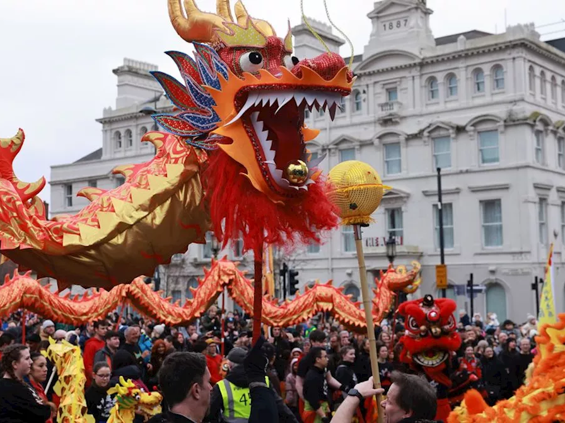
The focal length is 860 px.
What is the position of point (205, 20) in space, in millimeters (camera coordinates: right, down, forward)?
(-517, -1291, 5795)

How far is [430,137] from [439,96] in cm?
181

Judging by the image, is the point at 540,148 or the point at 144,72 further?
the point at 144,72

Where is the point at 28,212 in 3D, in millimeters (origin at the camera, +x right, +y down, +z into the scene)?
(-1571, 6, 5336)

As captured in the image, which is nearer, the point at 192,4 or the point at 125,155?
the point at 192,4

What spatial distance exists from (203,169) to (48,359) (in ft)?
13.0

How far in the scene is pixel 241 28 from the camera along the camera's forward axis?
5.70 metres

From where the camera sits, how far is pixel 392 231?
38.1 meters

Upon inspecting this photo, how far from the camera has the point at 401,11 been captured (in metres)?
38.2

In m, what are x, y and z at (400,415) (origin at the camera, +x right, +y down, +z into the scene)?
(0.53, 0.91, 3.82)

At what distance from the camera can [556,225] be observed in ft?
119

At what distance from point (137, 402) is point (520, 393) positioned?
10.2ft

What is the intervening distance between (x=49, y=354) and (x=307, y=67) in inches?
149

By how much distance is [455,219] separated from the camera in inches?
1427

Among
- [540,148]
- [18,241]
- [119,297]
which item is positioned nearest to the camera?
[18,241]

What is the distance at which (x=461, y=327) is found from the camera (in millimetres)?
16771

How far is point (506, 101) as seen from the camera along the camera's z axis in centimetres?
3522

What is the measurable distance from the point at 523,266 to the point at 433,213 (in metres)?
4.49

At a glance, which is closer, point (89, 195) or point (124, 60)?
point (89, 195)

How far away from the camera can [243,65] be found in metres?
5.63

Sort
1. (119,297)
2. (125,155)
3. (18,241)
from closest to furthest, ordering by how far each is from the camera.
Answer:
(18,241)
(119,297)
(125,155)

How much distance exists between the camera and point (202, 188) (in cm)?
569

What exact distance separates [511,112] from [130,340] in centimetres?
2760
